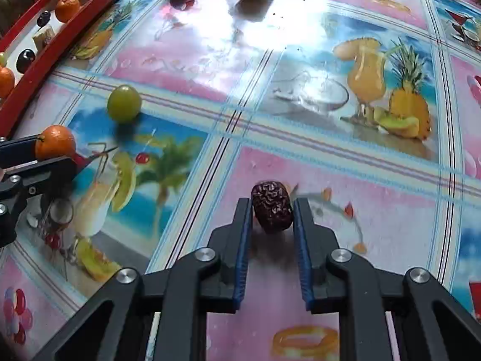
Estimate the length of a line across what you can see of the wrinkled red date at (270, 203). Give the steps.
Physical span ≈ 2.5 cm
Opposite edges: (266, 180), (277, 232)
Span in pixels = √((277 − 266)² + (232 − 180)²) = 53 px
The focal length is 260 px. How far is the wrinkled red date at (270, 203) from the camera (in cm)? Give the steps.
Distance from the camera = focal length × physical span ÷ span in pixels = 260 × 2.5 ÷ 53 = 12.3 cm
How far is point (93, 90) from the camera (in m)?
0.17
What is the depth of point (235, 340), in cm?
9.7
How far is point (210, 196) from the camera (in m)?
0.14
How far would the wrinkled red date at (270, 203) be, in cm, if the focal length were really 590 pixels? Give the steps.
Distance from the camera = focal length × physical span ÷ span in pixels = 590 × 2.5 ÷ 53 = 27.8 cm
